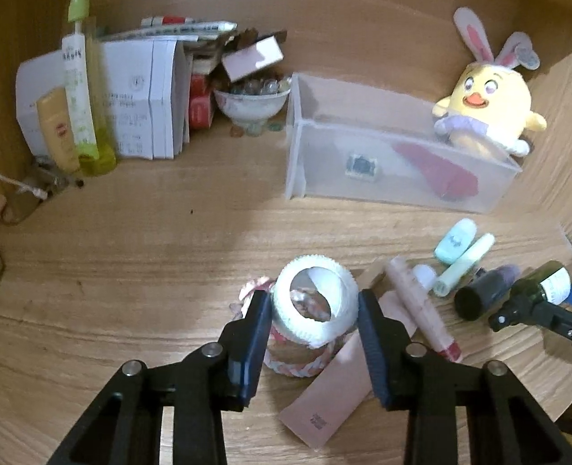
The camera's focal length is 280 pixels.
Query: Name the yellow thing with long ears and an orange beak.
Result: A plush chick toy with bunny ears
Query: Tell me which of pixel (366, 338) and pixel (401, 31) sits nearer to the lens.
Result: pixel (366, 338)
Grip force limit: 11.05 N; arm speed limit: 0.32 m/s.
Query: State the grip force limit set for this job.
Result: 11.05 N
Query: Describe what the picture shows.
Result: A black gripper holds a white ring above a wooden table with pink and blue items, a clear plastic box, a plush toy, a bowl and bottles.
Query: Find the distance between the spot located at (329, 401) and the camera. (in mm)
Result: about 121mm
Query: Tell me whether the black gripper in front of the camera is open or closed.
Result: Partly open, around a white ring
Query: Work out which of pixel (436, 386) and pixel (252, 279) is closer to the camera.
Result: pixel (436, 386)
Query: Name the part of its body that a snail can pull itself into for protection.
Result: Its shell
